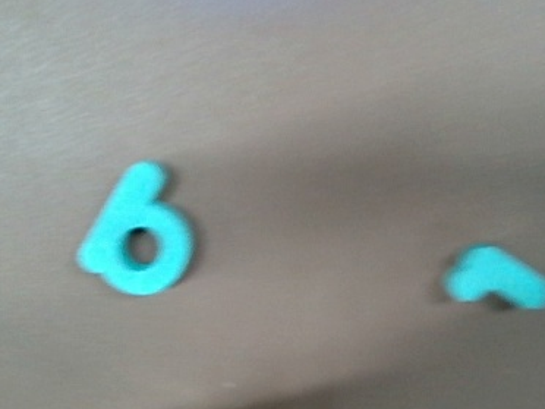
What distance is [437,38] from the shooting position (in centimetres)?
15.1

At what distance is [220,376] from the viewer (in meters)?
0.162

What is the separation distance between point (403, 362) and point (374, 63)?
0.085 meters

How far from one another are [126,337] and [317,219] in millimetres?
63

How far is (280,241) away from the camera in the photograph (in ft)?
0.516

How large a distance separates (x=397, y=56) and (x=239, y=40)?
42 mm

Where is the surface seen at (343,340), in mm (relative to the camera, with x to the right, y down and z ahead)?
(21, 39, 160)

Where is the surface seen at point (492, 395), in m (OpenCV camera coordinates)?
(0.066, 0.057, 0.162)

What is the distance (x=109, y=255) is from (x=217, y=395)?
0.051 m

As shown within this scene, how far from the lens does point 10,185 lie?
156 mm

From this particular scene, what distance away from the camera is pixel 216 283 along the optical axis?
15.9 centimetres

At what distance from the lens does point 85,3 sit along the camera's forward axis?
0.496 ft

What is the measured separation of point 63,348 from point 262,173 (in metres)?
0.075

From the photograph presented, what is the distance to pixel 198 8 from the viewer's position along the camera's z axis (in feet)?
0.496

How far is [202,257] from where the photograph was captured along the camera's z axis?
6.22 inches

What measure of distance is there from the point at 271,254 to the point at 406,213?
0.039 meters

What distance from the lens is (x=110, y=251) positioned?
0.490 ft

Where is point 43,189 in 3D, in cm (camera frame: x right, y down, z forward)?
(-6.1, -0.4, 15.6)
